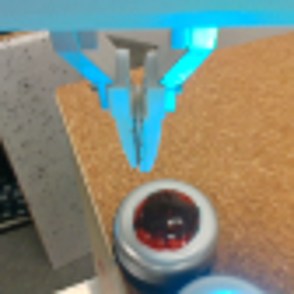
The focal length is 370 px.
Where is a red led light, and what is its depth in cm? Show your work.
Pixel: (162, 225)
Edge pixels: (146, 200), (188, 242)
Span in pixels = sqrt((188 - 146)**2 + (242 - 200)**2) = 59 px
True span ~ 3.7 cm
Distance from the camera = focal length * true span / span in pixels = 370 * 3.7 / 59 = 23.2 cm
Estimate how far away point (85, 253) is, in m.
1.675
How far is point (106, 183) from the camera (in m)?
0.298
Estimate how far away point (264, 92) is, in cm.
37.2
